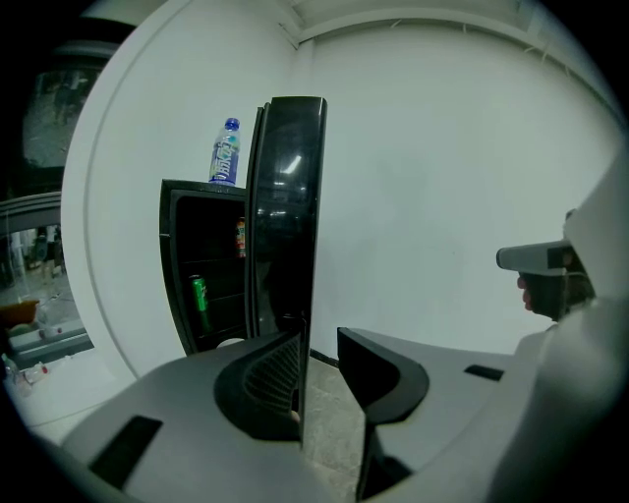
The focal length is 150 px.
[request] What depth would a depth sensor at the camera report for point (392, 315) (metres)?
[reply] 0.706 meters, roughly.
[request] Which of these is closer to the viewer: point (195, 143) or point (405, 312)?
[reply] It's point (195, 143).
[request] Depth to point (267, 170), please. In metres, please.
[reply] It's 0.088 meters away.
